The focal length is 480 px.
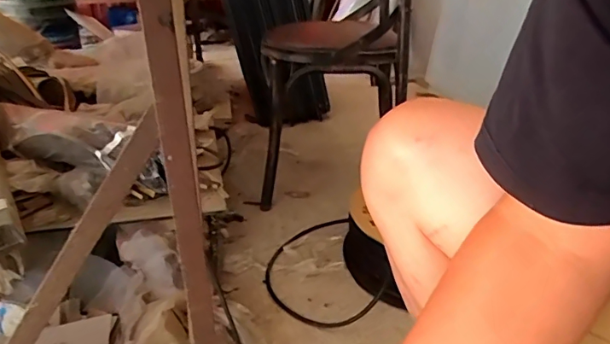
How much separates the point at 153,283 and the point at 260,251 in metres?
0.313

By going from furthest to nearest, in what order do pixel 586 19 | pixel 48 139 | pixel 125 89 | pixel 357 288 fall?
1. pixel 125 89
2. pixel 357 288
3. pixel 48 139
4. pixel 586 19

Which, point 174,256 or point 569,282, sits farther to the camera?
point 174,256

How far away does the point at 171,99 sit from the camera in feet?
1.631

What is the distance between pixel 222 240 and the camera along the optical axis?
122.3cm

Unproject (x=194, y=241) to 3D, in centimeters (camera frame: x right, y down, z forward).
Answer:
(-12.9, 8.2, 56.9)

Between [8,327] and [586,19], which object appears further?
[8,327]

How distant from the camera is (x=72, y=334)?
76.4 centimetres

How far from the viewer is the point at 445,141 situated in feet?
1.458

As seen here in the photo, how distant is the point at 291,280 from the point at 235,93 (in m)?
1.539

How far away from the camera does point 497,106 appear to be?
35.5 centimetres

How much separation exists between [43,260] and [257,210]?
59.4 cm

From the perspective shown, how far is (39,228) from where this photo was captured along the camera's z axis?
0.885 metres

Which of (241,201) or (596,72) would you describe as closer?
(596,72)

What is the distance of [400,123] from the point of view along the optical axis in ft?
1.599

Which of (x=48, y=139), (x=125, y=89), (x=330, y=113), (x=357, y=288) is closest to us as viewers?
(x=48, y=139)

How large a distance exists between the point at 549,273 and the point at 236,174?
4.350 ft

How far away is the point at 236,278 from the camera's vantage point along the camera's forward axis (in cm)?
107.6

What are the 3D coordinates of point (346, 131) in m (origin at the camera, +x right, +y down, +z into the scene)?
(0.177, -0.167, 2.051)

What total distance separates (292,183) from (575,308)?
1.196 m

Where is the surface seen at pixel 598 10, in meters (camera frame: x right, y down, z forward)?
(0.147, -0.081, 0.245)

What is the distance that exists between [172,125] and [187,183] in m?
0.071

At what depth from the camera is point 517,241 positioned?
0.355m
